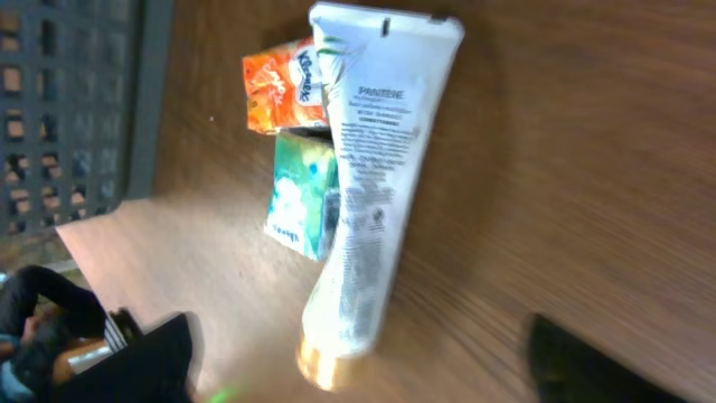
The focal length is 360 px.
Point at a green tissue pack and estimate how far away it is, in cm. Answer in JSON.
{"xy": [302, 219], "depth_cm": 22.9}
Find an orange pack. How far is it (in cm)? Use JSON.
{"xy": [282, 77], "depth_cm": 23.3}
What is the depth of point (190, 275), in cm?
39.1
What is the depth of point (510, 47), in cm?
17.2
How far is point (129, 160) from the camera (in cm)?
37.9
